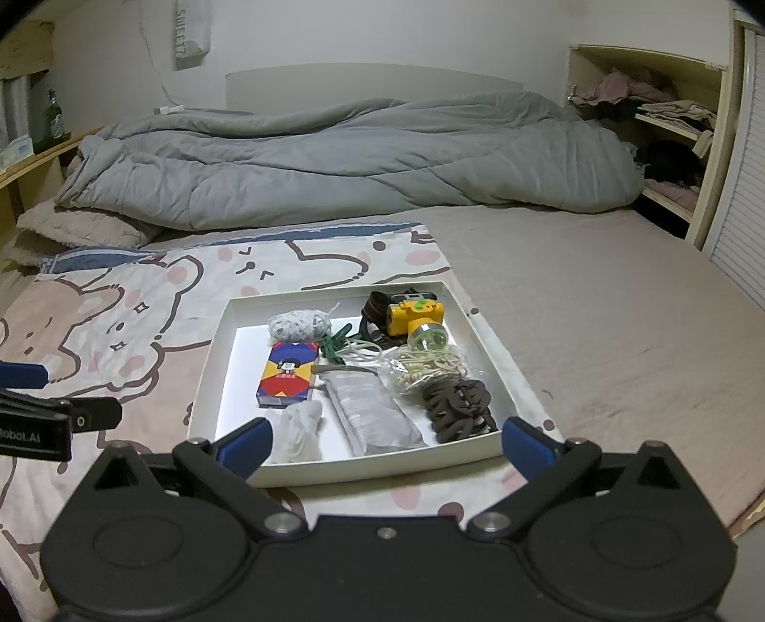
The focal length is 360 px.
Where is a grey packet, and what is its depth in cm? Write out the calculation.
Location: (373, 415)
Edge pixels: (340, 422), (394, 400)
Size in the image = √((394 − 340)² + (422 − 400)²) = 58 px
Real size ≈ 6.1 cm
Distance = focal length × real size / size in the image = 360 × 6.1 / 58 = 37.9 cm
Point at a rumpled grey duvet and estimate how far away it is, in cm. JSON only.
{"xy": [335, 159], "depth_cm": 81.1}
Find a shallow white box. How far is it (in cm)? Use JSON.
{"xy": [215, 344], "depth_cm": 39.8}
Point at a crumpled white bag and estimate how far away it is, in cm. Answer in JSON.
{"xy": [299, 430], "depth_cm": 31.5}
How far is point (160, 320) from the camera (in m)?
0.497
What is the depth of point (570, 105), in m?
1.175
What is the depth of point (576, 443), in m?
0.084
